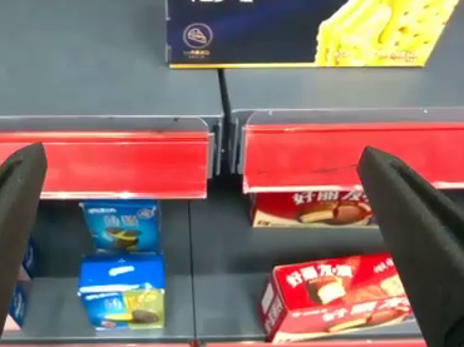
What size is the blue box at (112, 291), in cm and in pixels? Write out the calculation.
Actual size ≈ 9.4 cm
Endpoints: (79, 291), (164, 291)
Size in pixels = 164 − 79 = 85 px
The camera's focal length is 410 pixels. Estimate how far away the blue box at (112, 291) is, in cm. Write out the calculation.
Depth = focal length × actual size / size in pixels = 410 × 9.4 / 85 = 45.3 cm
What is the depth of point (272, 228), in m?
0.632
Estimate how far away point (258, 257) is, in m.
0.603
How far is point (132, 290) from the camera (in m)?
0.450
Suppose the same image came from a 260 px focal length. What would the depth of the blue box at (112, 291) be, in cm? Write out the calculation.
Depth = focal length × actual size / size in pixels = 260 × 9.4 / 85 = 28.8 cm
